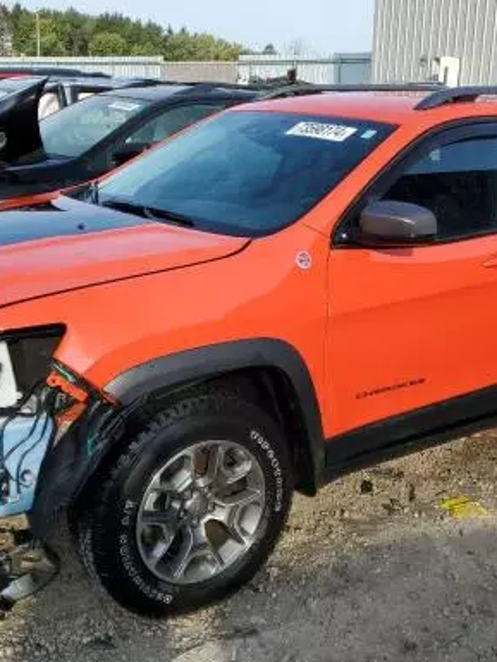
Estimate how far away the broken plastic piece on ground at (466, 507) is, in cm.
407.8
